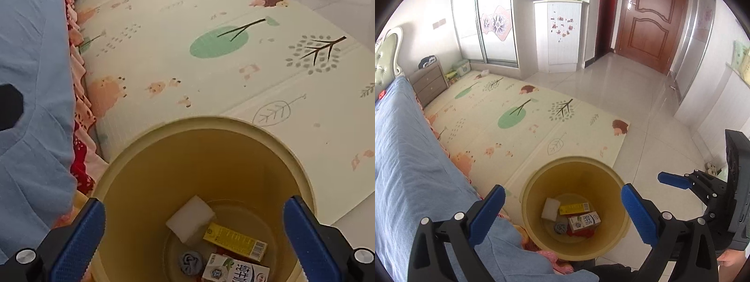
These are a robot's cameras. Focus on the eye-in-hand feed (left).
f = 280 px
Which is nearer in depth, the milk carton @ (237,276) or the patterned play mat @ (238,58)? the milk carton
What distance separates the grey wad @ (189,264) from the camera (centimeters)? It's 49.0cm away.
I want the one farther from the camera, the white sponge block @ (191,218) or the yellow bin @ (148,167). Probably the white sponge block.
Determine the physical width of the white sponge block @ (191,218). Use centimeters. Maybe 8.4cm.
